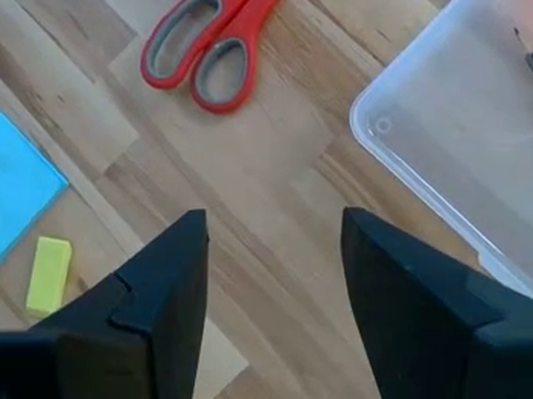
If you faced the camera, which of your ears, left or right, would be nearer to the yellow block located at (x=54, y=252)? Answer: Right
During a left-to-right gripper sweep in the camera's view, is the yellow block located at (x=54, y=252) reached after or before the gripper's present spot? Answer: Before
